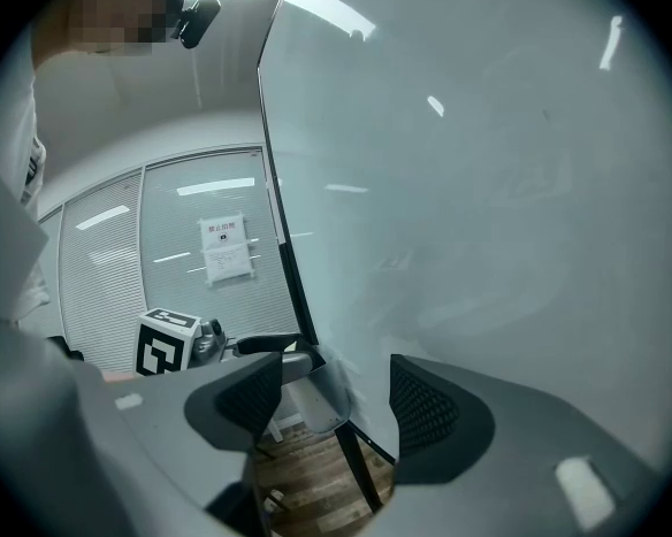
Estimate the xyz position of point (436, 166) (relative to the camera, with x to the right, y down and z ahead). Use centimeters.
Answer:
(4.7, -4.8, 6.9)

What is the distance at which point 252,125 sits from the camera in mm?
1292

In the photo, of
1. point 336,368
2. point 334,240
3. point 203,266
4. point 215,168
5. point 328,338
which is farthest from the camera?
point 215,168

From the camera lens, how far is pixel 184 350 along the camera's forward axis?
0.131 m

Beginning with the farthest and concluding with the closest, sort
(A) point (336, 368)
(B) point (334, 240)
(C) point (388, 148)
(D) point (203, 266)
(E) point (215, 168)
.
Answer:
(E) point (215, 168) > (D) point (203, 266) > (A) point (336, 368) > (B) point (334, 240) > (C) point (388, 148)

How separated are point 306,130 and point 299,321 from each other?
26.7 cm

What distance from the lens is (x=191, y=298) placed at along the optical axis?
3.159 feet

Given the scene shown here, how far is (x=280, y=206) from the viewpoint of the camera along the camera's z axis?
0.906 feet

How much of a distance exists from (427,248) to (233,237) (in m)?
1.315

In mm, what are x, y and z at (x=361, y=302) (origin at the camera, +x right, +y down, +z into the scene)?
(22, 29, 144)

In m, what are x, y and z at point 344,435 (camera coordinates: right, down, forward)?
(0.017, 0.325, 0.259)

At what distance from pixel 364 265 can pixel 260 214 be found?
132.9 cm

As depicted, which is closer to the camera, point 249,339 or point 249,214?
point 249,339

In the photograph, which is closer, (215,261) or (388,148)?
(388,148)

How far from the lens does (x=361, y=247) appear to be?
13.0cm

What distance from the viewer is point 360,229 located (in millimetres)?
126

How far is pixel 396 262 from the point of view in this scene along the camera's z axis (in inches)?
4.10

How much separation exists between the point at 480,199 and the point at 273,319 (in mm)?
1276

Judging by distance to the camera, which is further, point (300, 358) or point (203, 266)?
point (203, 266)

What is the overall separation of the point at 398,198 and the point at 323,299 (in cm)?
14.8

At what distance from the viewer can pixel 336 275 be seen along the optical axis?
0.555 feet

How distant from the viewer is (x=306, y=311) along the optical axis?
266 mm

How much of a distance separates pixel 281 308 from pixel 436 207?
125.1cm
